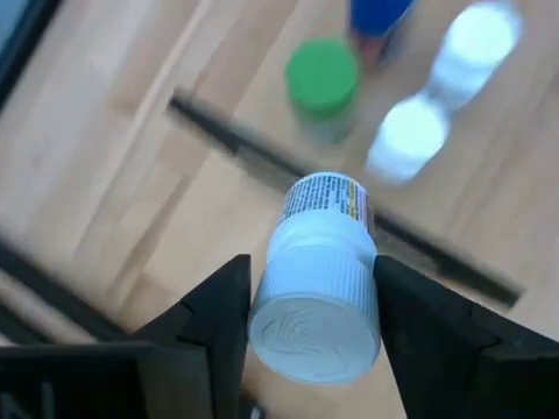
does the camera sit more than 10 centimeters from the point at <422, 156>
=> Yes.
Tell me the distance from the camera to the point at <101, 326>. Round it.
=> 38 centimeters.
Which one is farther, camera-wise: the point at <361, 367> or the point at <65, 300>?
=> The point at <65, 300>.
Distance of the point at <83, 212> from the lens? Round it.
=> 40 centimeters.
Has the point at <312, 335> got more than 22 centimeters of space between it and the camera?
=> No.
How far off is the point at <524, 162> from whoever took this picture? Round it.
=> 34 centimeters.
